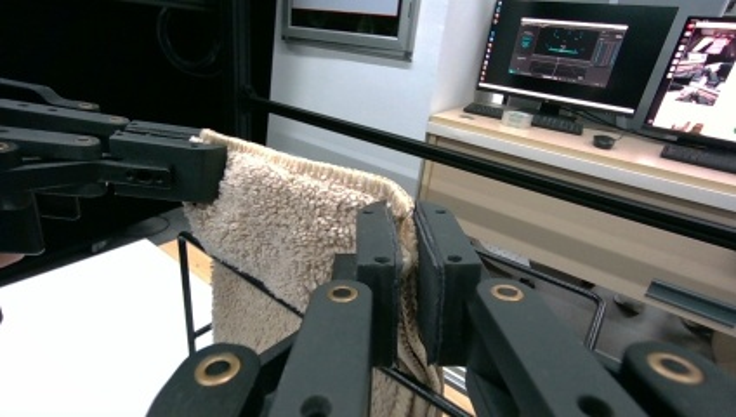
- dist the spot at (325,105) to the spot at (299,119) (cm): 30
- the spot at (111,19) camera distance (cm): 119
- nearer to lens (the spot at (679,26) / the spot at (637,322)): spot at (679,26)
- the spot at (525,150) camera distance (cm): 118
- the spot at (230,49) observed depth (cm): 140
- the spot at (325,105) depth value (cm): 160
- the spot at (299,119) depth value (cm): 133
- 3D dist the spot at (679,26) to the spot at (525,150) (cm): 65
